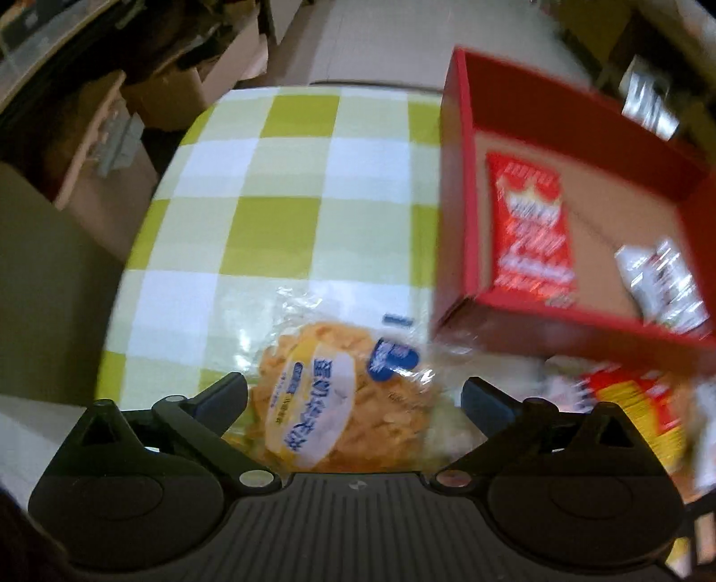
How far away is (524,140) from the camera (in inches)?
8.66

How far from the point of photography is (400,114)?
8.90 inches

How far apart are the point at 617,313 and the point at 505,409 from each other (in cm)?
15.3

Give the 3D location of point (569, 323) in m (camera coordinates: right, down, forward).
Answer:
(0.081, 0.009, 0.108)

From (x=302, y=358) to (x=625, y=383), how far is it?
0.192m

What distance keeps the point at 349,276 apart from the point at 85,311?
0.180 meters

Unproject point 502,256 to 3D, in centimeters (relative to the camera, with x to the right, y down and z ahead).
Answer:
(8.3, -2.5, 17.6)

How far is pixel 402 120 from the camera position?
0.223m

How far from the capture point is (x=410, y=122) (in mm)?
223

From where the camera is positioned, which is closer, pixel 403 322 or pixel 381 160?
pixel 403 322

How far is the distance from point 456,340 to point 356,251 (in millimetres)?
74

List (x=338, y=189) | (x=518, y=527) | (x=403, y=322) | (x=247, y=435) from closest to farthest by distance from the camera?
(x=518, y=527)
(x=247, y=435)
(x=403, y=322)
(x=338, y=189)

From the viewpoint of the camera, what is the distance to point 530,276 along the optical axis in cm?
17.0

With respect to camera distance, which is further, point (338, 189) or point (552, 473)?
point (338, 189)

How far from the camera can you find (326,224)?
7.56 inches

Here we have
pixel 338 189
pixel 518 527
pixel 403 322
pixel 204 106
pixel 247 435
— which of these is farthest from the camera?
pixel 204 106

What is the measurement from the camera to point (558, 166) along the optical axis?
8.51 inches

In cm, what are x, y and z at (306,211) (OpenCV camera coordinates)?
(-3.0, -5.3, 19.5)

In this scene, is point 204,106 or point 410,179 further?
point 204,106

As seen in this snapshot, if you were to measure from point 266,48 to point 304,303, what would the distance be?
56.7cm

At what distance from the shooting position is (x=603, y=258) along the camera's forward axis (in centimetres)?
18.8

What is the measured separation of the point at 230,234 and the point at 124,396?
0.390 feet

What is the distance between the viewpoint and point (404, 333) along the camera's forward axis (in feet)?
0.565
